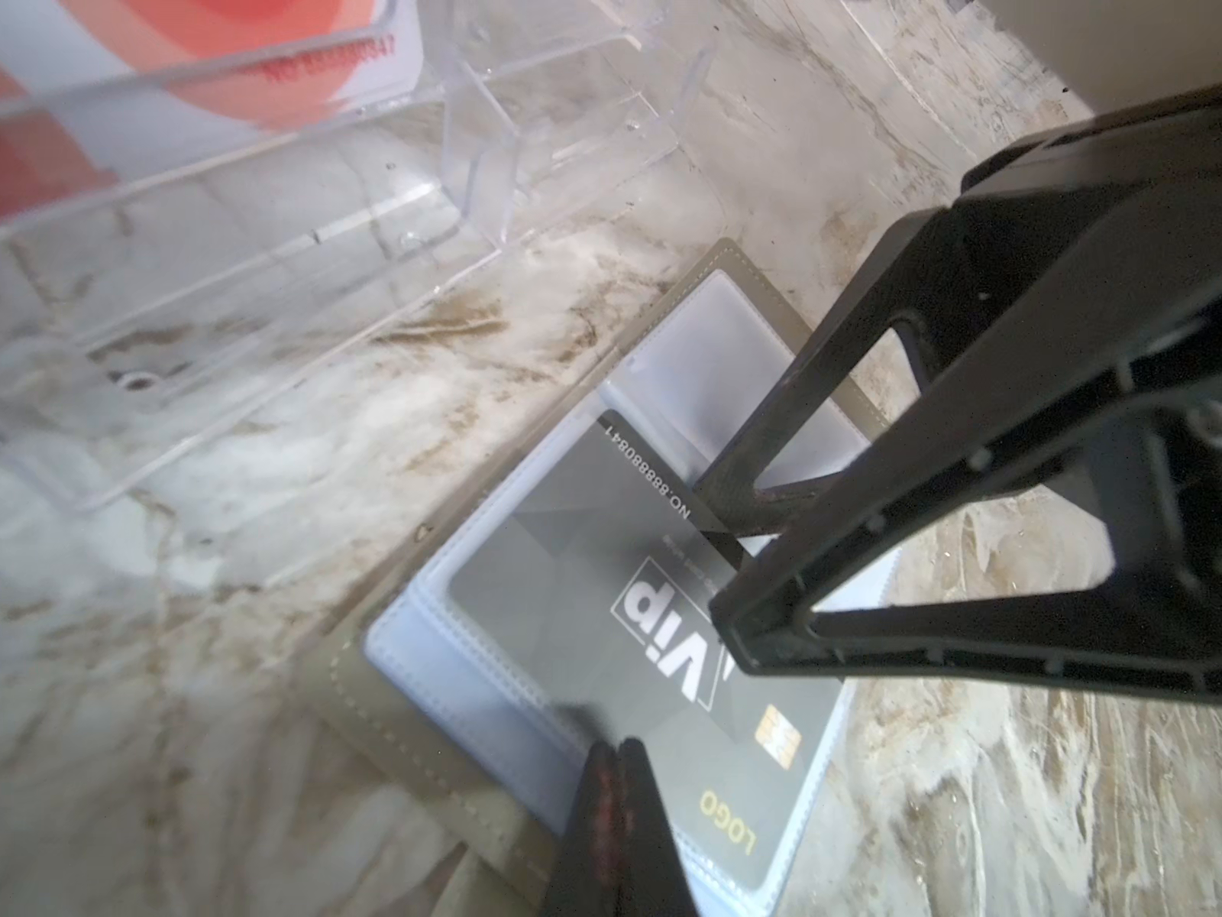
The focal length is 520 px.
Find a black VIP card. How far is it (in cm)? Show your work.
Pixel: (591, 581)
Edges: (526, 497), (800, 788)
Size in the image = sqrt((800 - 526)^2 + (788 - 497)^2) = 400 px
True size: about 8.8 cm
Distance = focal length * true size / size in the image = 520 * 8.8 / 400 = 11.4 cm
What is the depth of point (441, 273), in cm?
12.3
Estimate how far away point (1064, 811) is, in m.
0.170
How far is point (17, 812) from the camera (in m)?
0.067
